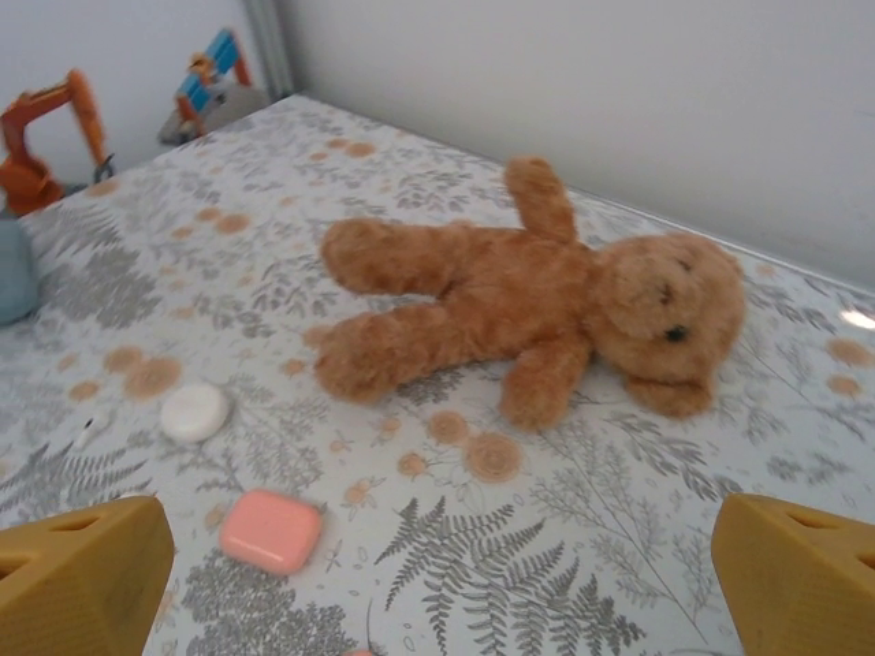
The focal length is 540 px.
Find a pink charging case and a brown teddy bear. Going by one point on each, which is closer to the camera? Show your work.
Pink charging case: at (271, 529), depth: about 33.1 cm
Brown teddy bear: at (542, 301), depth: about 39.2 cm
Compare the depths: 33.1 < 39.2
Answer: pink charging case
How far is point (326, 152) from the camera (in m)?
0.712
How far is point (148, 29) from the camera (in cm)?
73.1
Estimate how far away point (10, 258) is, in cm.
52.5
